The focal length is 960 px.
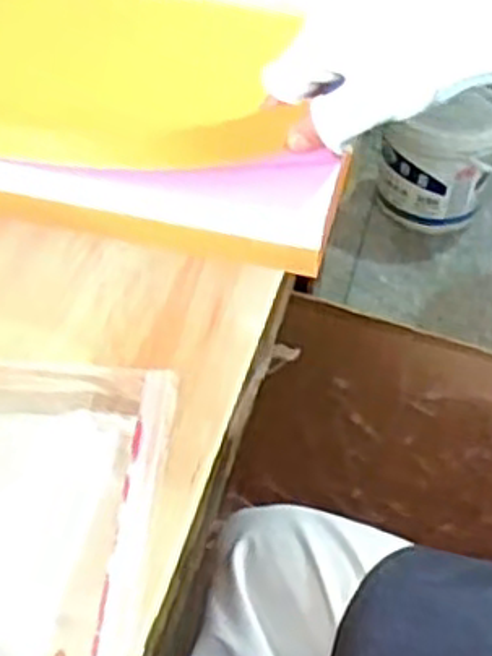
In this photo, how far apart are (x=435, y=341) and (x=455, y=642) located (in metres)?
0.55

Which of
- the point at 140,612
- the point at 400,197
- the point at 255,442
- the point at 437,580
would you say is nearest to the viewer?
the point at 140,612

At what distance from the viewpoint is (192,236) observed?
56.0 cm

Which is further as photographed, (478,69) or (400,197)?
(400,197)

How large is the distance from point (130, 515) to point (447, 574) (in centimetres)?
19.8

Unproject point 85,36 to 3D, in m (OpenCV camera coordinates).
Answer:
(-0.109, -0.198, 0.650)

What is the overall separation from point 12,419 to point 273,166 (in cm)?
19.6

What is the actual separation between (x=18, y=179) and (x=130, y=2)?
0.19m

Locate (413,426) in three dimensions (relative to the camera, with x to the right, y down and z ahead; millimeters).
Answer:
(190, 112, 1081)

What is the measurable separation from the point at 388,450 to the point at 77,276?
65.5 centimetres

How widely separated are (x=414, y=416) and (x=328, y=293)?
0.71 m

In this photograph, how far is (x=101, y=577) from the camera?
40.0 centimetres

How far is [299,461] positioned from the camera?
1199mm

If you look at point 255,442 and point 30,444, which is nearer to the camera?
point 30,444

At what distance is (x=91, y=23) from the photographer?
65.6cm

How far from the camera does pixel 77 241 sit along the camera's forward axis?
22.62 inches

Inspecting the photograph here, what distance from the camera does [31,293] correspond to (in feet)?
1.76

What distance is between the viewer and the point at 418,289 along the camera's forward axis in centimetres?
173.2

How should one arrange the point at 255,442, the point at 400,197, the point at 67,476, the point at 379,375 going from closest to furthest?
the point at 67,476
the point at 379,375
the point at 255,442
the point at 400,197

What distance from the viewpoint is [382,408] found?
1084 millimetres

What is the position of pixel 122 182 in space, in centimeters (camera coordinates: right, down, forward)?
(-7.0, -8.2, 54.1)

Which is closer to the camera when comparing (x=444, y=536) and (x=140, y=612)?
(x=140, y=612)

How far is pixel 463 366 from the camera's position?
1009 millimetres
